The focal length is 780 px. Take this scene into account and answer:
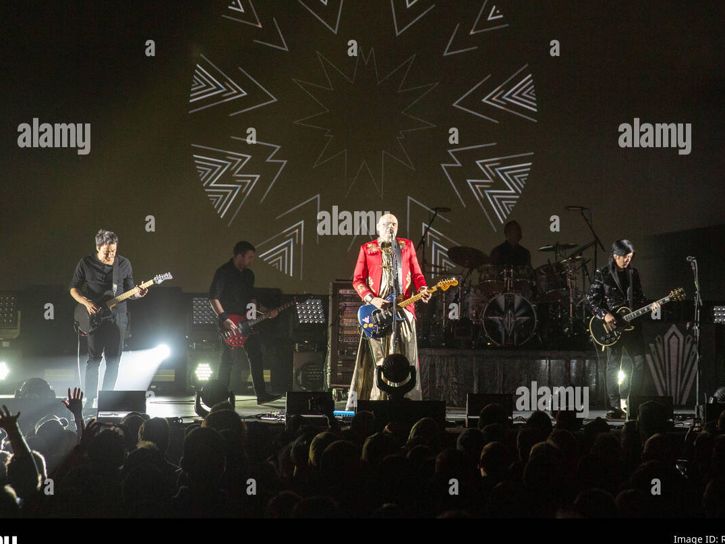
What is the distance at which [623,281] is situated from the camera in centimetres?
730

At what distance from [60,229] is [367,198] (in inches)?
156

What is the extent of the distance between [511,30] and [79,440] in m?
8.12

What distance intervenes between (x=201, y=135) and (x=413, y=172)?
2757mm

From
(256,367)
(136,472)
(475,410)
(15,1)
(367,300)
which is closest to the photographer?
(136,472)

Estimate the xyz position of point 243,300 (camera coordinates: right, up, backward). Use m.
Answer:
(-1.26, -0.30, -8.26)

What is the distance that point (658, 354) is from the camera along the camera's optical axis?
8.62 m

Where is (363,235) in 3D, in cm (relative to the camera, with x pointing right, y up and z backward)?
(2, 47, -1007)

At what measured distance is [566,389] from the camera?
8248mm

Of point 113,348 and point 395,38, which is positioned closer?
point 113,348

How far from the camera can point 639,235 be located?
33.4 feet

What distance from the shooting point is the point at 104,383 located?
6.99 m

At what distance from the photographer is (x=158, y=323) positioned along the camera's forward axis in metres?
9.34

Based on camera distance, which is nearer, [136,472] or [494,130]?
[136,472]

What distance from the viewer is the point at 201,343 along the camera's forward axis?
9.17 meters

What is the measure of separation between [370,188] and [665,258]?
3964 millimetres

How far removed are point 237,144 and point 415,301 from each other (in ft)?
15.2

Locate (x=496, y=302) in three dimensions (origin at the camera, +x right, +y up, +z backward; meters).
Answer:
(1.49, -0.34, -8.73)

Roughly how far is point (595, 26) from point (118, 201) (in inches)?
258

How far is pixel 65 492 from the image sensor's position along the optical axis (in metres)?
2.72

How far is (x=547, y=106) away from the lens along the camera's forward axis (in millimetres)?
10205

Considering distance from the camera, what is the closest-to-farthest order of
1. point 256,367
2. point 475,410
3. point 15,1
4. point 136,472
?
point 136,472
point 475,410
point 256,367
point 15,1

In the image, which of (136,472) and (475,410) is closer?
(136,472)
